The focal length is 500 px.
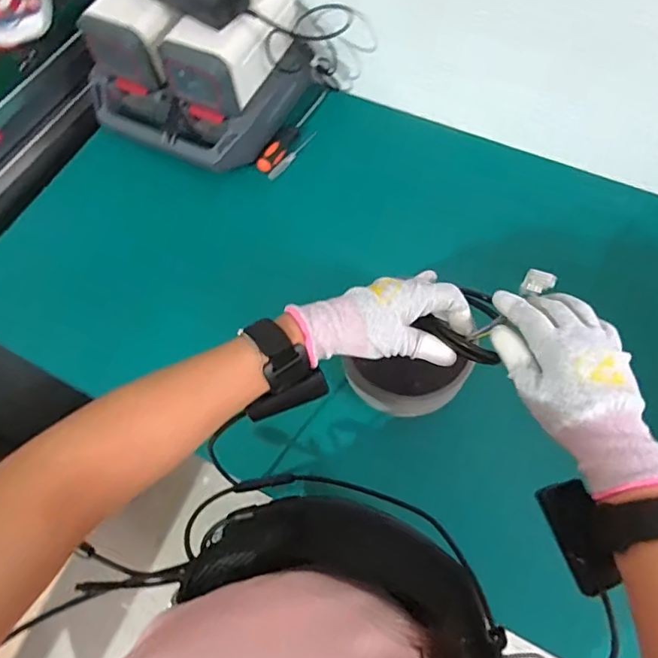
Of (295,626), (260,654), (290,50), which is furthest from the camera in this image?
(290,50)

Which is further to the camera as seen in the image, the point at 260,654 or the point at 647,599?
the point at 647,599

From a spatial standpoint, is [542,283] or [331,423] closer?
[542,283]

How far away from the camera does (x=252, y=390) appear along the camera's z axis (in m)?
0.360

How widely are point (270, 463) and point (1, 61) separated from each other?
689 millimetres

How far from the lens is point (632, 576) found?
12.20 inches

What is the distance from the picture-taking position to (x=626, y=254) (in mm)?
763

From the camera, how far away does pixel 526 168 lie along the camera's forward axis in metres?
0.832

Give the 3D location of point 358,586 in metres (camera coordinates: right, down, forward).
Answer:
(0.022, 0.192, 0.386)

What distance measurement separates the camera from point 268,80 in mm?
713

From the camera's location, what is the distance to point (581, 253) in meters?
0.806

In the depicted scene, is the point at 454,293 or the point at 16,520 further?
the point at 454,293

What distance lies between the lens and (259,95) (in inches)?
27.90

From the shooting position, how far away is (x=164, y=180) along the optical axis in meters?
0.939

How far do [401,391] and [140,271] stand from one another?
693 mm

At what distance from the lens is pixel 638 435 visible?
33.1cm

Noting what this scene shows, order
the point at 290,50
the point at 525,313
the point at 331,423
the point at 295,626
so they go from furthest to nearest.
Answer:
the point at 290,50 → the point at 331,423 → the point at 525,313 → the point at 295,626

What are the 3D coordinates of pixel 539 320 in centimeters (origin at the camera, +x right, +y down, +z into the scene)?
(15.4, -0.7, 36.7)

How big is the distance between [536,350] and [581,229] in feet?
1.782

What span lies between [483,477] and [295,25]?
663 millimetres

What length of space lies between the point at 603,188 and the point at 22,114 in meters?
0.907

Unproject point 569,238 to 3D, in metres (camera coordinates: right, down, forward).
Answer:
(0.395, -0.150, 0.818)

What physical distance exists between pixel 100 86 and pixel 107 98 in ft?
0.066
